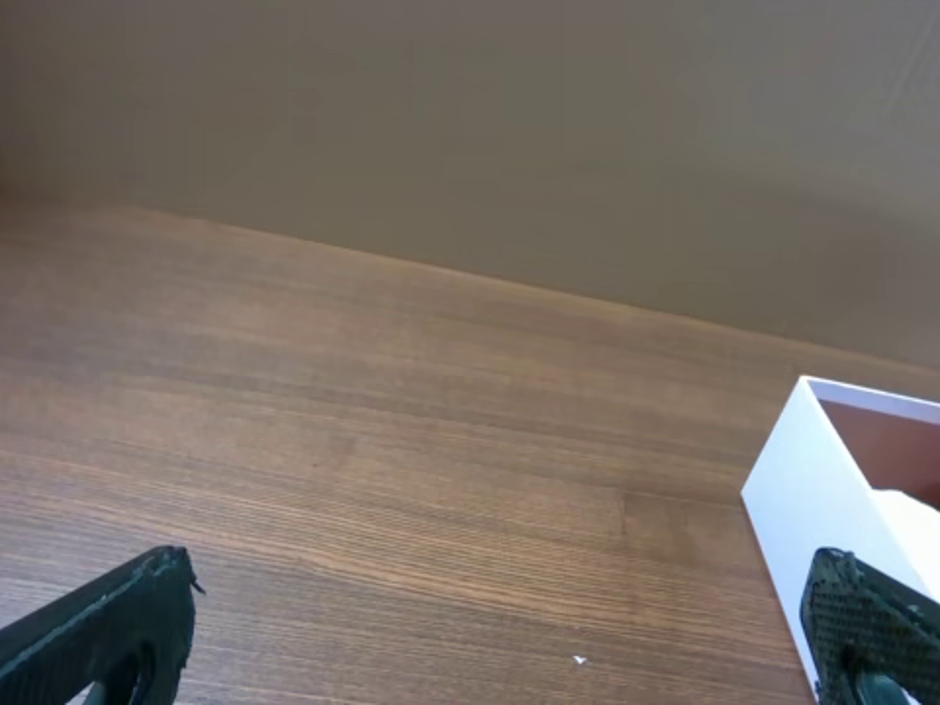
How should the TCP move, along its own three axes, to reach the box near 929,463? 10.1 in right, 6.0 in down, 9.5 in forward
